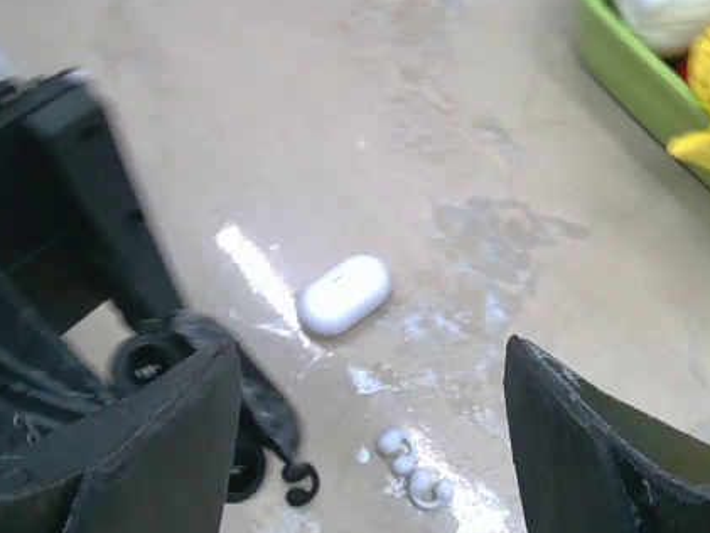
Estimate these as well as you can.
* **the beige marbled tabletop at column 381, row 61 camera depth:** 54.0 cm
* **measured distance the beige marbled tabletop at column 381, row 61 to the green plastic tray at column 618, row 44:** 18.1 cm
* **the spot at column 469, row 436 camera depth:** 42.2 cm
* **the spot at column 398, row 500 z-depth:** 40.7 cm
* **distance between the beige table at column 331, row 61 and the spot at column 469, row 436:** 31.3 cm
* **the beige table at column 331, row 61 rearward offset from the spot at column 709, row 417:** 11.2 cm
